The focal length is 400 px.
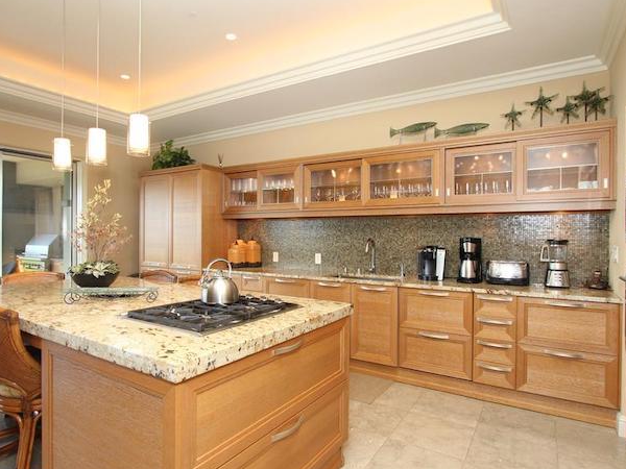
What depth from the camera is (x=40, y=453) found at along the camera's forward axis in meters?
2.19

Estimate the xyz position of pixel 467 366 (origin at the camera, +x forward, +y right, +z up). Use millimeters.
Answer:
(3200, 1186, -1022)

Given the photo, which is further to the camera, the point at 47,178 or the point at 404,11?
the point at 47,178

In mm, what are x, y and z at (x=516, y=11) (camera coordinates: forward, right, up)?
(2660, 1274, 1403)

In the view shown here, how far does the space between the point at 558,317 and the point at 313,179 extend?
2412mm

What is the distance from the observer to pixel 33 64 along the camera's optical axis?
394cm

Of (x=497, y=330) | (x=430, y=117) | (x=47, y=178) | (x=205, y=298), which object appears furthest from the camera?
(x=47, y=178)

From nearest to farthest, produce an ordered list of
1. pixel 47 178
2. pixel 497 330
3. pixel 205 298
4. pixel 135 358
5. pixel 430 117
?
pixel 135 358 < pixel 205 298 < pixel 497 330 < pixel 430 117 < pixel 47 178

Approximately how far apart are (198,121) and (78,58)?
54.0 inches

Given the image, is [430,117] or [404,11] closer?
[404,11]

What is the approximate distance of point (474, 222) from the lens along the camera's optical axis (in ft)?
12.2

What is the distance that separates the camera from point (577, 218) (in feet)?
11.0

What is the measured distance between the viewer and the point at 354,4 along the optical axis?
311cm

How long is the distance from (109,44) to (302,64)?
5.86ft

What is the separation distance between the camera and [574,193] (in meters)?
3.07

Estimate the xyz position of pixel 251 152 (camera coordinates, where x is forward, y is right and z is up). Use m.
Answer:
(5.01, -0.78, 1.03)

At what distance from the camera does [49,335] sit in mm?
1505

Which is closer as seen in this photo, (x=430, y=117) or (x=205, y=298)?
(x=205, y=298)

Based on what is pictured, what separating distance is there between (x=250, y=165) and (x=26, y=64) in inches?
98.2

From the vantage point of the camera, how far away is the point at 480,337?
3147 millimetres

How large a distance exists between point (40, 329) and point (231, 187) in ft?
11.2

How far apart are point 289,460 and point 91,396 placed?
33.4 inches

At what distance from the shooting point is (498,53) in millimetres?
3175
